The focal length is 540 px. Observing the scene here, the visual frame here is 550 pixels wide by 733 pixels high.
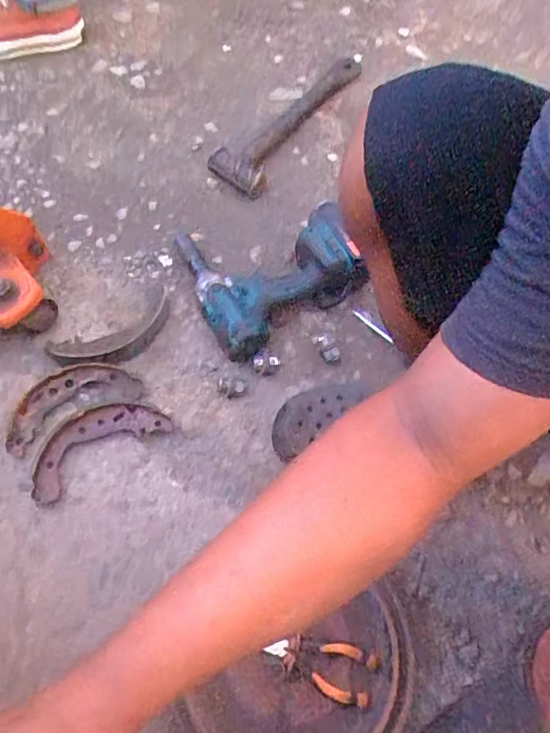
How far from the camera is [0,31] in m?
0.89

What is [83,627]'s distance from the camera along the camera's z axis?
613 millimetres

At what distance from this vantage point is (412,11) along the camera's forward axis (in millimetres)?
963

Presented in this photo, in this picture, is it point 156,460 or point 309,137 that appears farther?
point 309,137

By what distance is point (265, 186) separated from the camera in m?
0.85

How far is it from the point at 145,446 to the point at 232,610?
1.327 feet

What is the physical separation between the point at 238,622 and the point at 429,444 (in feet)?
0.47

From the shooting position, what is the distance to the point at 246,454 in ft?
2.24

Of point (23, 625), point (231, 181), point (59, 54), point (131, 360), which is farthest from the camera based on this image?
point (59, 54)

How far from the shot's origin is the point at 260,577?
0.29 metres

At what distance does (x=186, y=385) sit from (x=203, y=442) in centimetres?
8.4

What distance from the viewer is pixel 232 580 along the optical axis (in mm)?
288

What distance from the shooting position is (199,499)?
2.137ft

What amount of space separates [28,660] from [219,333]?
0.44 m

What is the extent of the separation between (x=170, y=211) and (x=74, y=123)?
295mm

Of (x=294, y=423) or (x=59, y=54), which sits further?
(x=59, y=54)

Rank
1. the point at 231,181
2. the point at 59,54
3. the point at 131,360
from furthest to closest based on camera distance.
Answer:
the point at 59,54, the point at 231,181, the point at 131,360

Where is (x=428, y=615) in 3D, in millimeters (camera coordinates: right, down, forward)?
(179, 291, 626)

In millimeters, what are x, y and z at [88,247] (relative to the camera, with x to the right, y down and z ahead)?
(-276, -175, 792)

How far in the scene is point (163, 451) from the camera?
0.67 m

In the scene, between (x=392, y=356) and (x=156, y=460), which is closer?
(x=156, y=460)

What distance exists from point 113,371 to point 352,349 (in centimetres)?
31.9

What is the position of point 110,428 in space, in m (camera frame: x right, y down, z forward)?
(-0.203, 0.076, 0.661)
